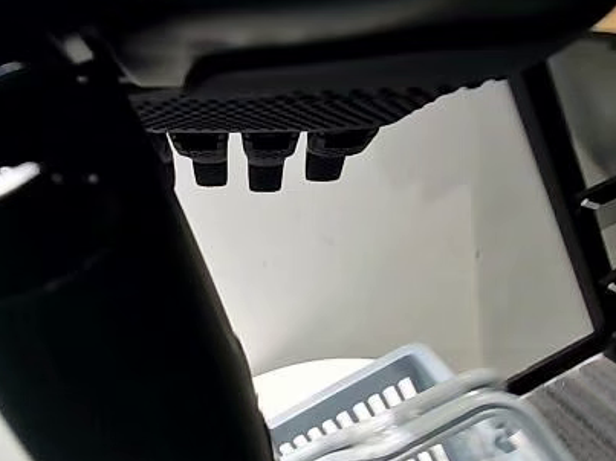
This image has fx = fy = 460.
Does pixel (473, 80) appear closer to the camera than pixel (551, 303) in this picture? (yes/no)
yes
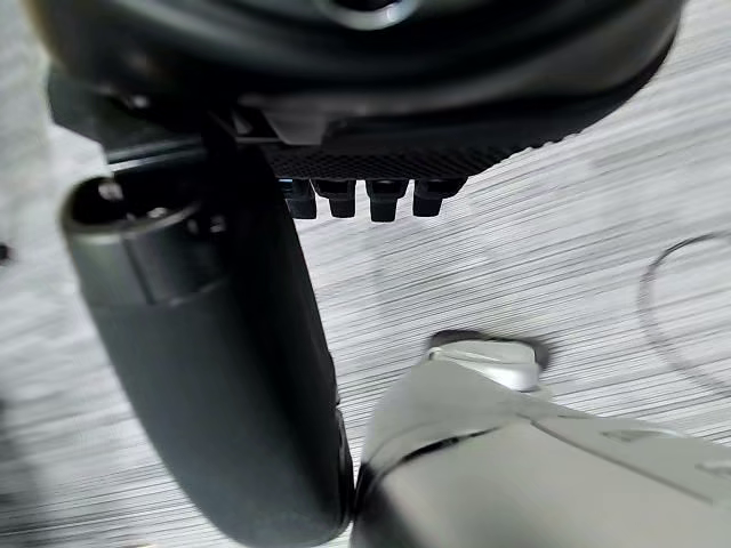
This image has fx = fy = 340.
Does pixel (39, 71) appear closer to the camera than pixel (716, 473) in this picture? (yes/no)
no
